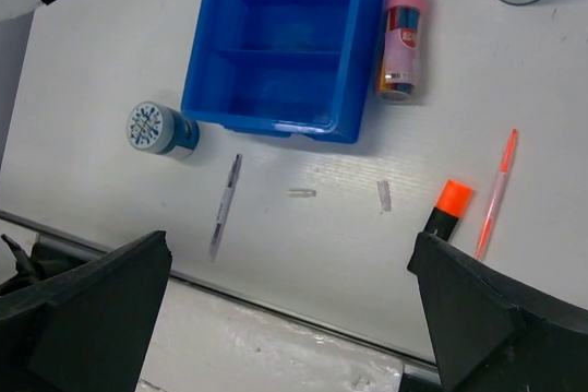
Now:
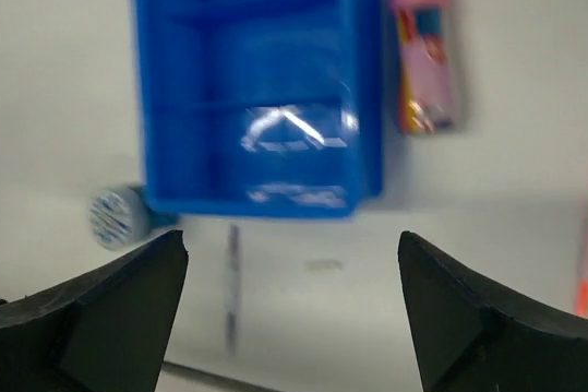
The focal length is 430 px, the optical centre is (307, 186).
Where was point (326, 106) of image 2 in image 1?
[329, 67]
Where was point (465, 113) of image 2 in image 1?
[425, 89]
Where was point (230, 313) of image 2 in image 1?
[219, 224]
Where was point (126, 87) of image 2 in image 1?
[177, 40]
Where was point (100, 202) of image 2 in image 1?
[142, 112]
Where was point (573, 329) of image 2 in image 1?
on the gripper
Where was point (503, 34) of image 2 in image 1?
[460, 40]
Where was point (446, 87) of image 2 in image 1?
[413, 64]
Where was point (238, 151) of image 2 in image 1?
[255, 97]
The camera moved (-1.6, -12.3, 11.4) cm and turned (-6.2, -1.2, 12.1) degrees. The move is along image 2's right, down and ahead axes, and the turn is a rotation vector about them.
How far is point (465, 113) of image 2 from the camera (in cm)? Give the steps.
Match in image 1: (425, 89)
Lens distortion: small
Without the rotation = (425, 89) rotated by (6.2, 1.2, -12.1) degrees = (410, 13)
Parallax in y = 13 − 113 = -100 px
Pixels from centre = 13 − 186 = -173 px
Depth = (focal length × move down − pixels from centre × move ahead) / parallax = (430 × (-12.3) − (-173) × 11.4) / (-100) = (-5289 − (-1972.2)) / (-100) = -3316.8 / (-100) = 33.2 cm
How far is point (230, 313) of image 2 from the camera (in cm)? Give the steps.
Match in image 1: (219, 224)
Lens distortion: small
Without the rotation = (219, 224) rotated by (6.2, 1.2, -12.1) degrees = (234, 194)
Parallax in y = 194 − 313 = -119 px
Pixels from centre = 194 − 186 = 8 px
Depth = (focal length × move down − pixels from centre × move ahead) / parallax = (430 × (-12.3) − 8 × 11.4) / (-119) = (-5289 − 91.2) / (-119) = -5380.2 / (-119) = 45.2 cm
